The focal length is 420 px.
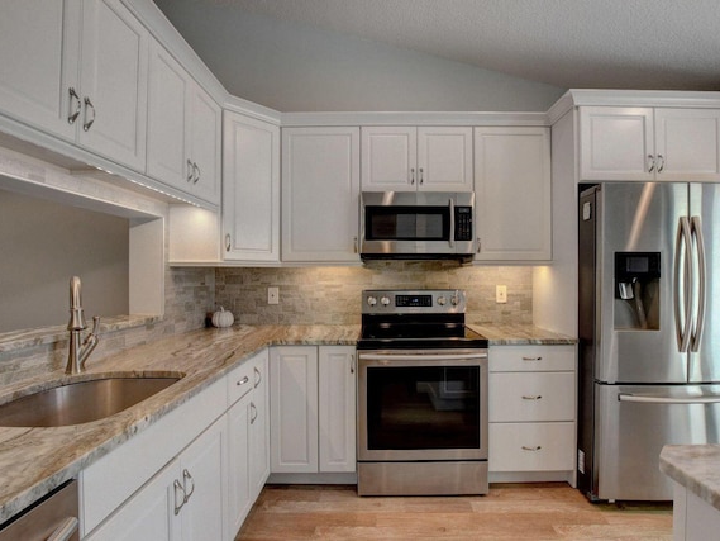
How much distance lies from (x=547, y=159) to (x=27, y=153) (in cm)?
259

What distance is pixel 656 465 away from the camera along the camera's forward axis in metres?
2.14

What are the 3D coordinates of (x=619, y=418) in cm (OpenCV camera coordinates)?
(135, 77, 215)

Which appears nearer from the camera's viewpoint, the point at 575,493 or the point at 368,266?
the point at 575,493

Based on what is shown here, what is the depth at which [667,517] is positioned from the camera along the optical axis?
211cm

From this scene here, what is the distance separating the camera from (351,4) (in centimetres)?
254

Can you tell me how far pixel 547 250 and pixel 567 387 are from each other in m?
0.84

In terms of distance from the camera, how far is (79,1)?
4.29ft

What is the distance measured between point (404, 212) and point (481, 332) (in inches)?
35.0

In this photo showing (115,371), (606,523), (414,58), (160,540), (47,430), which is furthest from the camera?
(414,58)

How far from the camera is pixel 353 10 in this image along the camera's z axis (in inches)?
102

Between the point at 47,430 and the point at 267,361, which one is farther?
the point at 267,361

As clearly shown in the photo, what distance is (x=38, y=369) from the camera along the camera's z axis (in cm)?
157

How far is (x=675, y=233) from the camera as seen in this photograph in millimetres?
2101

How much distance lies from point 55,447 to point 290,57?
9.03ft

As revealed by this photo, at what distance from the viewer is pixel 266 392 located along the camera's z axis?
2.35 meters

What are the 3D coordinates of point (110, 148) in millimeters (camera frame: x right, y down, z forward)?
(-837, -409, 1464)

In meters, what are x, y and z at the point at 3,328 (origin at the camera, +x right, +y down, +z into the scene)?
(-1.42, 0.23, 1.75)

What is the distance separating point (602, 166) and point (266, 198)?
6.54ft

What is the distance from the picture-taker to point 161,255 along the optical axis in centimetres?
241

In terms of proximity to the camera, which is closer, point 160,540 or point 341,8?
point 160,540

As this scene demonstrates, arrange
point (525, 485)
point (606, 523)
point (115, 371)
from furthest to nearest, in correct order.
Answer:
point (525, 485) > point (606, 523) > point (115, 371)

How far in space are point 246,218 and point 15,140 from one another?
1.46 meters
